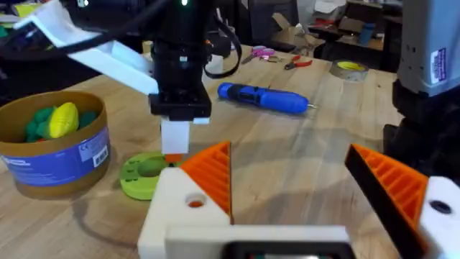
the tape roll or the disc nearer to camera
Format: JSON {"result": "disc"}
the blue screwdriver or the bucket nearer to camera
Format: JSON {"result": "bucket"}
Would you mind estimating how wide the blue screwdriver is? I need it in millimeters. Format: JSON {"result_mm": 44}
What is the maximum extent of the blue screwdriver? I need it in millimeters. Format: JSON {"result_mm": 204}
